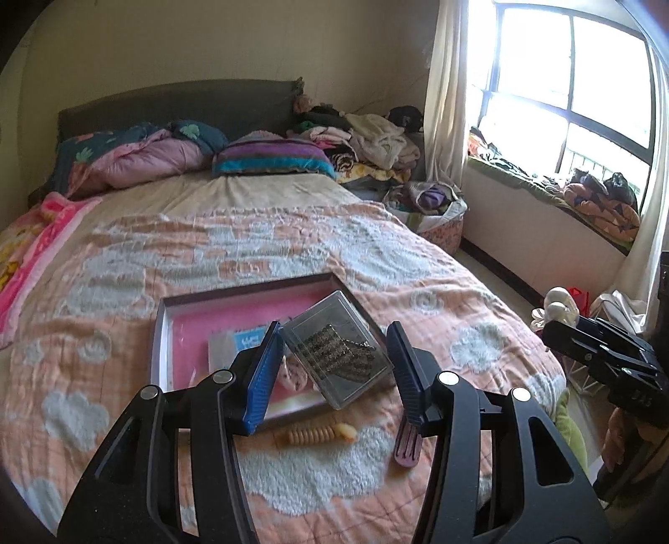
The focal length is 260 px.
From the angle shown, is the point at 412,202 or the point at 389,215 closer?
the point at 389,215

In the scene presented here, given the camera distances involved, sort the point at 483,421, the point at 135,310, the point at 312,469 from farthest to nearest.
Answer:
the point at 135,310
the point at 312,469
the point at 483,421

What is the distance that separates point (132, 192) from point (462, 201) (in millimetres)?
1872

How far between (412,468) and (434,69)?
7.169 feet

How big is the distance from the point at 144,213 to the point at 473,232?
1.961 m

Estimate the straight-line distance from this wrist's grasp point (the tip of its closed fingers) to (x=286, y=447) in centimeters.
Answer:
19.5

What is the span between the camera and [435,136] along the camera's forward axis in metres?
1.640

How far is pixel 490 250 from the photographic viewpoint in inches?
63.15

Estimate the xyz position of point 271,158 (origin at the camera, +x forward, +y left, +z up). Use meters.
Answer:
(1.133, 0.298, 0.517)

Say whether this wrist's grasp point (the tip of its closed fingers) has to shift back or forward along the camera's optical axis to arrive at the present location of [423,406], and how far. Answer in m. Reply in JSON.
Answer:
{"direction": "back", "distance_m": 0.063}

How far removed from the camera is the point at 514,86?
1490mm

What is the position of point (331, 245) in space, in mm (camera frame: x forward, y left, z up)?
(626, 6, 51)

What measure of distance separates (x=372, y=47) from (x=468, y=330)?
262.4cm

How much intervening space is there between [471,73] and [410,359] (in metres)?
2.129

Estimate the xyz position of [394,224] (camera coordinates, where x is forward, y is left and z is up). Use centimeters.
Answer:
(80.2, -19.5, 13.3)

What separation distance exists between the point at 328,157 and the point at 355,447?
64.35 inches

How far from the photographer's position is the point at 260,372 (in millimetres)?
81

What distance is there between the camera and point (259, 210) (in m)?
0.737

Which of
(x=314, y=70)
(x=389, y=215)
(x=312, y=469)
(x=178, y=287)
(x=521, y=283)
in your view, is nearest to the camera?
(x=312, y=469)

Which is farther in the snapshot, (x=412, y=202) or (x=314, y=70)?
(x=314, y=70)

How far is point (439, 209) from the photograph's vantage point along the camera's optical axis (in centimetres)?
151.1

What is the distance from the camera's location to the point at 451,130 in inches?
60.79

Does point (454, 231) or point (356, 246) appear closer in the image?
point (356, 246)

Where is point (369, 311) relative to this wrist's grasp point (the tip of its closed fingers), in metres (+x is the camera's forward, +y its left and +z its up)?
(0.298, -0.061, -0.042)

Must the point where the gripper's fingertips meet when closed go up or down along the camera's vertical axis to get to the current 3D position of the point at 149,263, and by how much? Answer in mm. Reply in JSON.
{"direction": "up", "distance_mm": 40}

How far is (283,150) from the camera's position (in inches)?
45.69

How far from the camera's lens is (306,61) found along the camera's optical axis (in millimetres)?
1712
